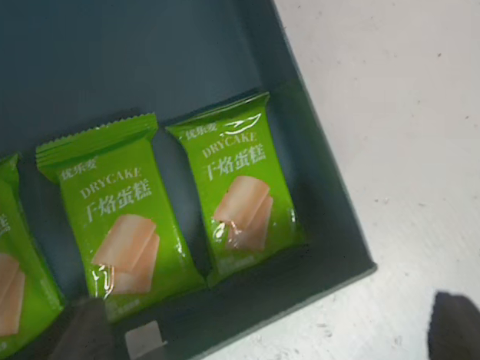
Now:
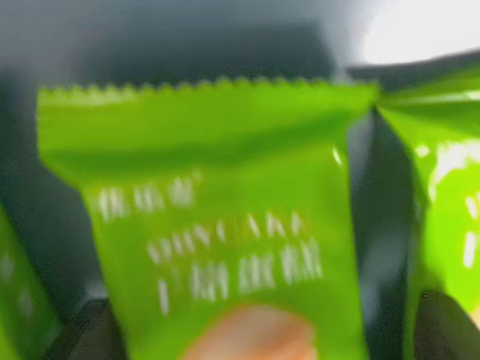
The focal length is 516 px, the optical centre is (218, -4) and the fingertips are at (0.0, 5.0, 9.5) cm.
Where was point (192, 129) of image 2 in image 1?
[93, 144]
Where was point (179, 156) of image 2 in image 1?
[89, 154]
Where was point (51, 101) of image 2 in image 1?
[41, 148]
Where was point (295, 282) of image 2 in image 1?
[141, 198]
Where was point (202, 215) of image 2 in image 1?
[100, 174]
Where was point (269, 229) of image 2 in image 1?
[126, 176]
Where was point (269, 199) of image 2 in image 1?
[124, 163]
